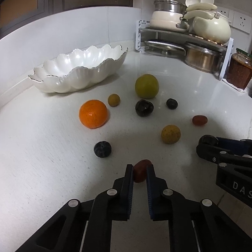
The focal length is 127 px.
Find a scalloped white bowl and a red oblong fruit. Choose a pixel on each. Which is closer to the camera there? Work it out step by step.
Scalloped white bowl: pixel (79, 74), depth ≈ 20.2 cm
Red oblong fruit: pixel (140, 170), depth ≈ 12.2 cm
Compare the depths: 12.2 < 20.2
Answer: red oblong fruit
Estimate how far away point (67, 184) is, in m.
0.129
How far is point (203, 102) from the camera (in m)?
0.250
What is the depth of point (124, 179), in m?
0.093
